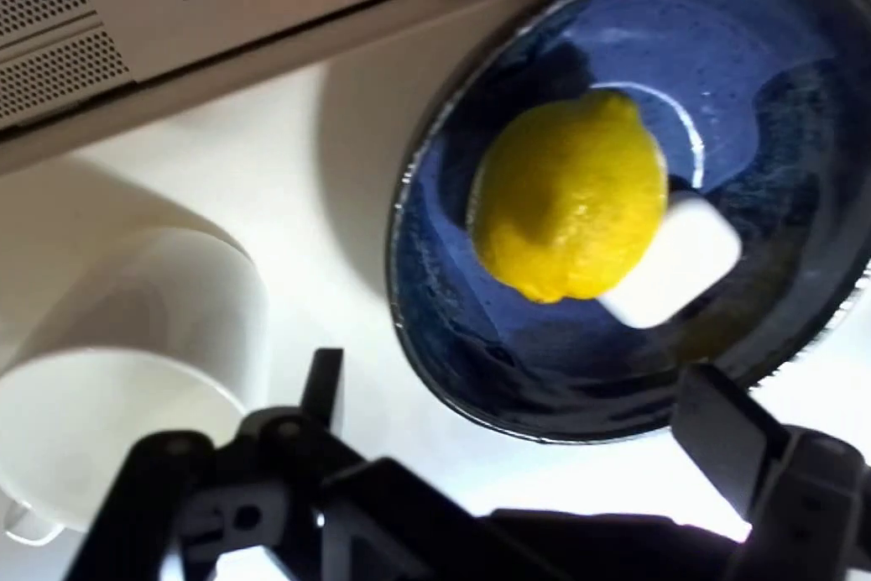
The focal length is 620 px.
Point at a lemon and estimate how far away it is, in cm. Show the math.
Location: (570, 190)
Opposite edges: (469, 229), (666, 173)
Span in pixels = sqrt((666 - 469)^2 + (229 - 173)^2) = 205 px
Actual span: about 7.1 cm
Distance = focal length * actual span / span in pixels = 620 * 7.1 / 205 = 21.5 cm
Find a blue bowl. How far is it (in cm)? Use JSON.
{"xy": [771, 82], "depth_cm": 23.0}
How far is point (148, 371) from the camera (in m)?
0.198
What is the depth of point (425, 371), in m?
0.253
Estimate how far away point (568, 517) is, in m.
0.097
